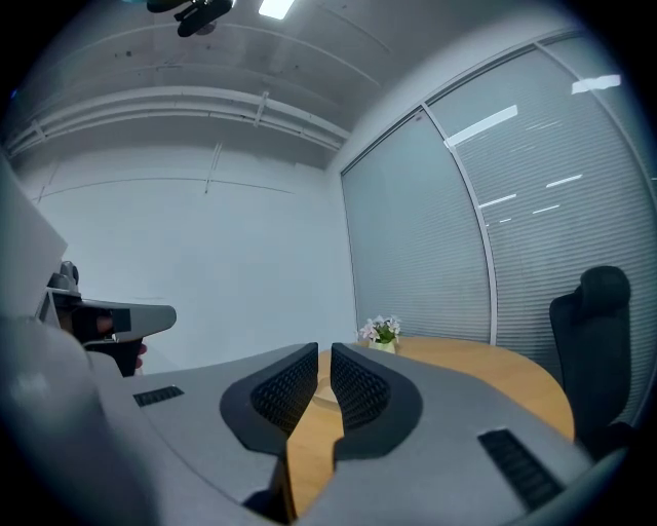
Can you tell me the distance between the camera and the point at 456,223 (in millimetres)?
742

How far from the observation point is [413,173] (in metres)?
0.953

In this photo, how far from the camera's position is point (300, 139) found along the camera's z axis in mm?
1794

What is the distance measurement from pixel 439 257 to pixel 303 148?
204.3 cm

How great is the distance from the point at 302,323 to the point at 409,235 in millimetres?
1130

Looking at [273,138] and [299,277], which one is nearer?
[299,277]

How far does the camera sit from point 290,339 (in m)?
1.247

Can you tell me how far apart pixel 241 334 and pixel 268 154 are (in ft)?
6.059

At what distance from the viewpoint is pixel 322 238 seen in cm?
163.7

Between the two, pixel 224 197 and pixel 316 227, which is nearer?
pixel 224 197

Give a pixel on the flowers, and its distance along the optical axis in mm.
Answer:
(380,332), 647 mm

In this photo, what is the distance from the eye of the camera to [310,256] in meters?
1.516

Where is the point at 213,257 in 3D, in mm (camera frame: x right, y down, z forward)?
(-909, -46, 1061)

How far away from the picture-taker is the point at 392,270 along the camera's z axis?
1.110 metres

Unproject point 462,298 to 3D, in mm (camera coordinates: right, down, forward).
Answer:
(757, 199, 704)

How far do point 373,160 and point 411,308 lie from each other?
1.306m

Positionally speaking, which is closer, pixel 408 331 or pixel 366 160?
pixel 408 331

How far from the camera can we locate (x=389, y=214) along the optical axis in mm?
1137
